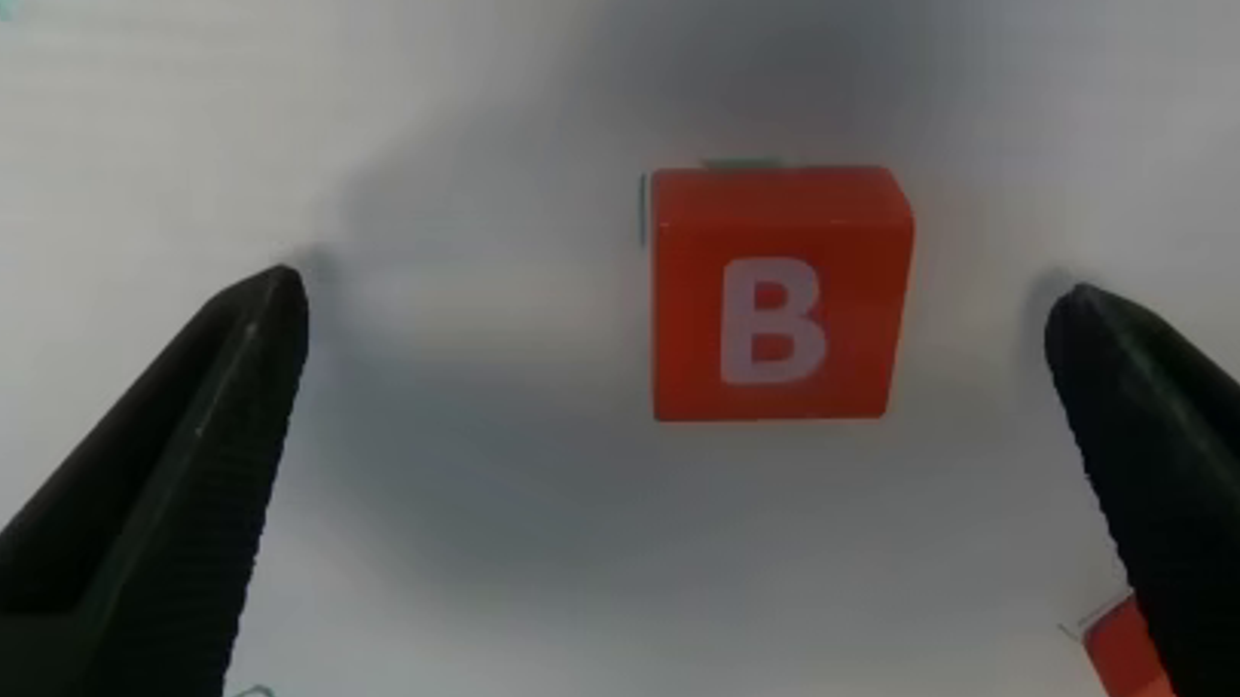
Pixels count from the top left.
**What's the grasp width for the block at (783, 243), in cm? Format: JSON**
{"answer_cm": 2.9}

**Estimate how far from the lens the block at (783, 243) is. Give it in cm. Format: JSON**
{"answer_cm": 11.2}

